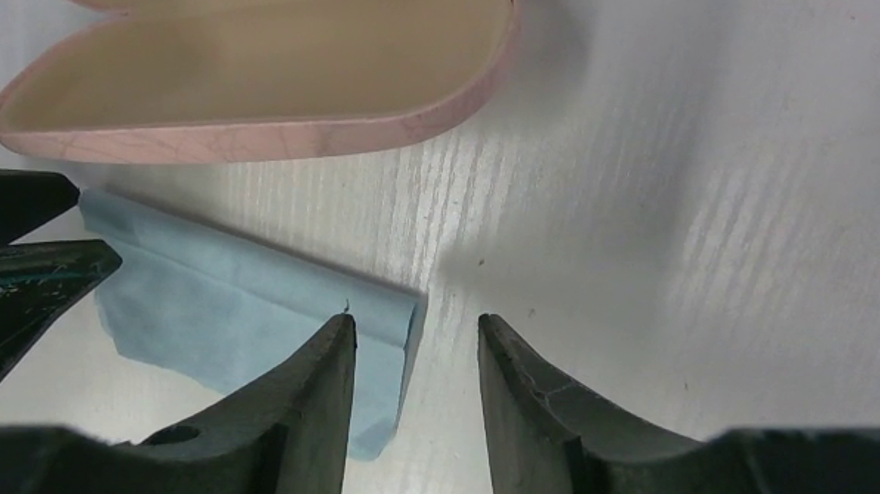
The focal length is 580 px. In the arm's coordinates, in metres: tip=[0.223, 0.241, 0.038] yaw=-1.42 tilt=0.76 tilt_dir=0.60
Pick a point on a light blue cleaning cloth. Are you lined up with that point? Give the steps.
Light blue cleaning cloth: at (211, 305)
Where the gripper would land, going straight down: (454, 295)
Gap right in the picture ≈ -0.094 m
Gap up in the picture ≈ -0.014 m
Picture right, in the arm's axes = (cos(yaw), sin(yaw)) = (cos(-1.42), sin(-1.42)) = (0.150, -0.989)
Picture up, in the arm's axes = (-sin(yaw), cos(yaw)) = (0.989, 0.150)
Move = gap right × picture right + gap up × picture up = -0.094 × (0.150, -0.989) + (-0.014) × (0.989, 0.150) = (-0.028, 0.091) m
Target = tip + move = (0.223, 0.241) + (-0.028, 0.091) = (0.195, 0.332) m
Length of the move = √((-0.028)² + 0.091²) = 0.095 m
Lined up (within 0.02 m)? 0.095 ≥ 0.02, so no
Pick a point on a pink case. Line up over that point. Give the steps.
Pink case: at (278, 30)
Where the gripper would land, going straight down: (454, 295)
Gap right in the picture ≈ -0.054 m
Gap up in the picture ≈ 0.079 m
Picture right, in the arm's axes = (cos(yaw), sin(yaw)) = (cos(-1.42), sin(-1.42)) = (0.150, -0.989)
Picture up, in the arm's axes = (-sin(yaw), cos(yaw)) = (0.989, 0.150)
Move = gap right × picture right + gap up × picture up = -0.054 × (0.150, -0.989) + 0.079 × (0.989, 0.150) = (0.070, 0.065) m
Target = tip + move = (0.223, 0.241) + (0.070, 0.065) = (0.293, 0.306) m
Length of the move = √(0.070² + 0.065²) = 0.096 m
Lined up already (within 0.02 m)? 0.096 ≥ 0.02, so no
